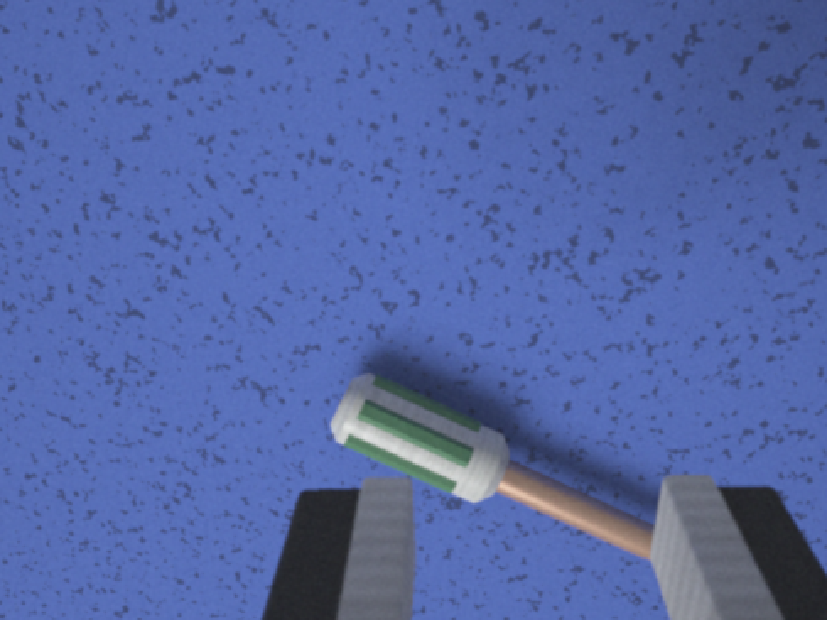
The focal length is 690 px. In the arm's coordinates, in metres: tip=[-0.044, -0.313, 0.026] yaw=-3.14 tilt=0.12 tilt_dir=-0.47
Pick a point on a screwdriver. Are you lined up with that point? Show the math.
Screwdriver: at (468, 460)
Where the gripper would land: (535, 296)
Gap right in the image ≈ -0.014 m
Gap up in the image ≈ -0.036 m
Image right, in the arm's axes = (cos(yaw), sin(yaw)) = (cos(-3.14), sin(-3.14)) = (-1.000, -0.002)
Image up, in the arm's axes = (-sin(yaw), cos(yaw)) = (0.002, -1.000)
Move = gap right × image right + gap up × image up = -0.014 × (-1.000, -0.002) + (-0.036) × (0.002, -1.000) = (0.014, 0.036) m
Goal = tip + move = (-0.044, -0.313) + (0.014, 0.036) = (-0.030, -0.277) m
Length of the move = √(0.014² + 0.036²) = 0.039 m
Lined up (within 0.02 m)? 0.039 ≥ 0.02, so no
